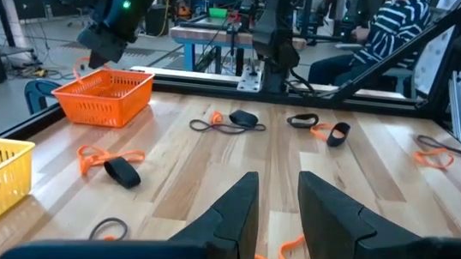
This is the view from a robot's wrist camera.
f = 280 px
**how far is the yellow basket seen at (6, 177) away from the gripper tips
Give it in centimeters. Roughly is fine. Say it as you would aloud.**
Thirty centimetres

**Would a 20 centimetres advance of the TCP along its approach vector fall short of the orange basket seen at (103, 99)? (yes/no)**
Yes

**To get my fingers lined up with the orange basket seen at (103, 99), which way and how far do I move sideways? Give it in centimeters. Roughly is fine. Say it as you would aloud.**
Left by twenty-five centimetres

